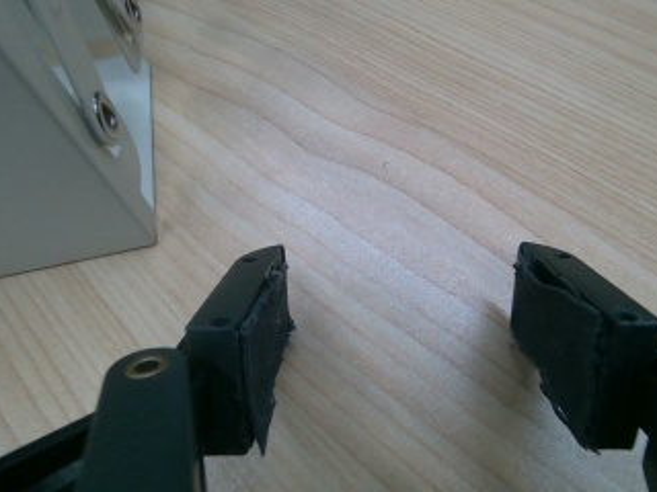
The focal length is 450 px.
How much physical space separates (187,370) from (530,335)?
6.0 cm

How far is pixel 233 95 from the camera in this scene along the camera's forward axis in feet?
0.509

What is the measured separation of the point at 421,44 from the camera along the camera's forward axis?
0.163 meters

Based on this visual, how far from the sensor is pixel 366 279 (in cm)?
11.5

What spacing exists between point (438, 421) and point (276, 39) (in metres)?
0.145

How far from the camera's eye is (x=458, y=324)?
107 millimetres

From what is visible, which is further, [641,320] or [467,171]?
[467,171]

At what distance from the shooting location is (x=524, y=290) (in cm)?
8.2

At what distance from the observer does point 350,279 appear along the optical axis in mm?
115

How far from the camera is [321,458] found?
0.094 m

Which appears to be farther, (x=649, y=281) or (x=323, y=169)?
(x=323, y=169)

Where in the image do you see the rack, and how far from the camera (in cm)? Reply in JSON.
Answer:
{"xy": [23, 175], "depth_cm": 10.0}

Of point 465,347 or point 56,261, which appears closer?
point 465,347

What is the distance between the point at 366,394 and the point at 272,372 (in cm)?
2.9

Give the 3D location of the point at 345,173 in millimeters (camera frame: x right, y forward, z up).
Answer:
(6, 134, 22)

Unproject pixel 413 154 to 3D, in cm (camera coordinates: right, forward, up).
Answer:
(2.6, 13.6, 2.8)

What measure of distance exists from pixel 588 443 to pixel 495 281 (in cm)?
5.4

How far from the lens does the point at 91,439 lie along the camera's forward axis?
5.4cm
